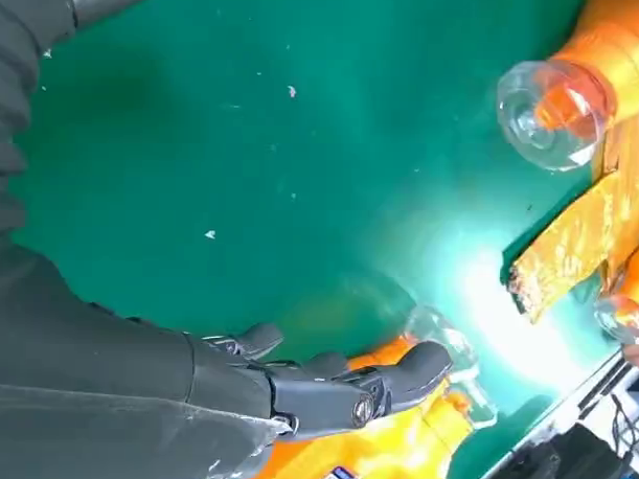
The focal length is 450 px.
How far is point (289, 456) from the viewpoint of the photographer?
0.274 meters

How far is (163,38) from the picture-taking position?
0.165m

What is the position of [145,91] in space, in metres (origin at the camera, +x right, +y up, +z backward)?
(-0.064, 0.055, -0.171)

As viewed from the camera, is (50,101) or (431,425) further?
(431,425)

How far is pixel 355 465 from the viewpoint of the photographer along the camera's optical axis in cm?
29.0

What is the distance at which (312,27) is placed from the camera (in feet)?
0.622

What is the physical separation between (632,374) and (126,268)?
1006mm

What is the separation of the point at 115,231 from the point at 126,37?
0.078 metres

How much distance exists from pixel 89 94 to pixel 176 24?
0.040m

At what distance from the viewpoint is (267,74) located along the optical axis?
19.1cm

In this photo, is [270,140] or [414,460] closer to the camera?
[270,140]

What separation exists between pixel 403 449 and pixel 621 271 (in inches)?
13.30

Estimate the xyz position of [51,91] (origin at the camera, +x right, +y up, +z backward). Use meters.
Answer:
(-0.091, 0.050, -0.157)

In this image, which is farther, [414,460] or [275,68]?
[414,460]

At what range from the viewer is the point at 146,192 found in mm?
192

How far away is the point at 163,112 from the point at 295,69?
0.058m

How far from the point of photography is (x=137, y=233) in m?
0.199

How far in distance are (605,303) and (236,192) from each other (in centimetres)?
46.1

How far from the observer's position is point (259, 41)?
7.16 inches

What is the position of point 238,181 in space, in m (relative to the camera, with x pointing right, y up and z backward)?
(-0.037, 0.027, -0.210)

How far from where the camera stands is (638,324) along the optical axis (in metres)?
0.450
